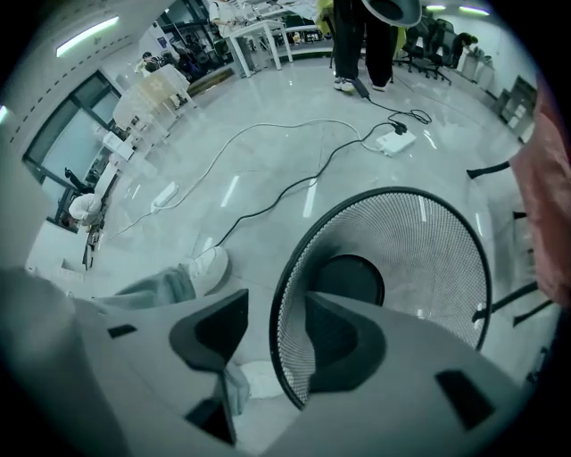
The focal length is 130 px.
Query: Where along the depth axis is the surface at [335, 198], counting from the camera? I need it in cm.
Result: Roughly 39.4 cm.
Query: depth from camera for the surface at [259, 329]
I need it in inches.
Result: Around 12.6 in.
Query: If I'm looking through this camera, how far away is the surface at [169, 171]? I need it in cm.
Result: It's about 78.0 cm away.
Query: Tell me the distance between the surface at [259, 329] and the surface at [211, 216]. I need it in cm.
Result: Roughly 43.1 cm.
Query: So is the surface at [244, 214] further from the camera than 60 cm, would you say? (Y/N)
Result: N
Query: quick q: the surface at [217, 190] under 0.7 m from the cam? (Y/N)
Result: Y
